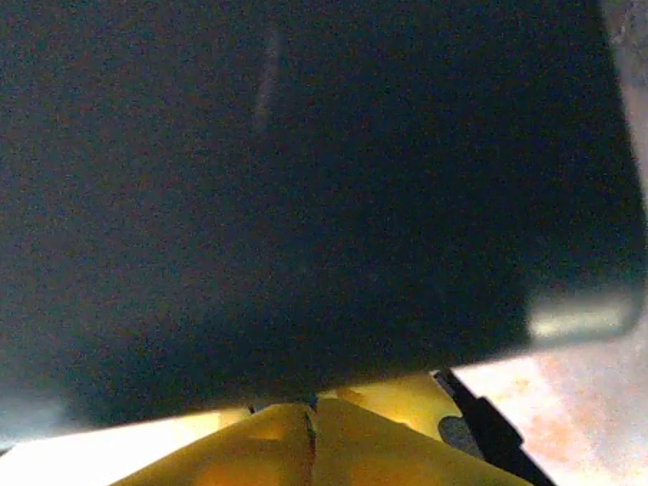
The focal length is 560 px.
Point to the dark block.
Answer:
(224, 121)

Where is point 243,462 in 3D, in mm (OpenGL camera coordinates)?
(-11, -28, -74)

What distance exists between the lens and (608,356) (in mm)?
277

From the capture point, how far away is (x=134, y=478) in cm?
6.9

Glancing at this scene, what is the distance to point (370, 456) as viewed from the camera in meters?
0.074

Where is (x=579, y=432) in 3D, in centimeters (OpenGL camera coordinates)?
(26.8, -19.8, -59.8)

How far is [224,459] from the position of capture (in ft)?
0.242

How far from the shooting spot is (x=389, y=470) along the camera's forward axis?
73 mm

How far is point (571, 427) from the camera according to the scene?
2.015ft

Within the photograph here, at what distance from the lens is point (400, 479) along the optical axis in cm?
7.3

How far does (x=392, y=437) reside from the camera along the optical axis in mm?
76
